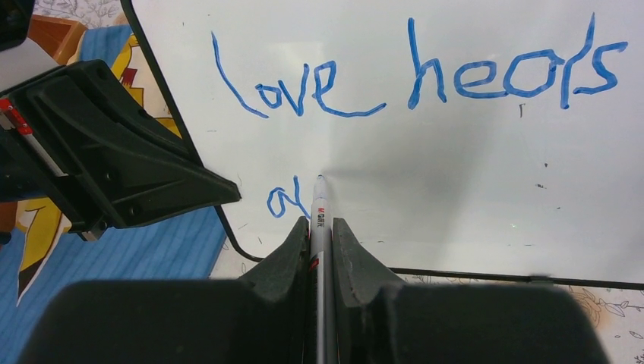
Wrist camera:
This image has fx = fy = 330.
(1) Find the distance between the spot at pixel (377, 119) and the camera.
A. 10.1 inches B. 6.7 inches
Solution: B
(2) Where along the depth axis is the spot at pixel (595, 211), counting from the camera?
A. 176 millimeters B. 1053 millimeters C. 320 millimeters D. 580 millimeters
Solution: A
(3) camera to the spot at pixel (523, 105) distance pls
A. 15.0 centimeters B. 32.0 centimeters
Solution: A
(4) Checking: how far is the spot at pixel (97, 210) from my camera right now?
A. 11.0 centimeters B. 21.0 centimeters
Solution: B
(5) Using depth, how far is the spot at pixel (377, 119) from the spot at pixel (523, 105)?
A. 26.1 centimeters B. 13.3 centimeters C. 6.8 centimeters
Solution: C
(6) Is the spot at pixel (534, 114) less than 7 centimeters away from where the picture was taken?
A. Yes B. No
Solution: B
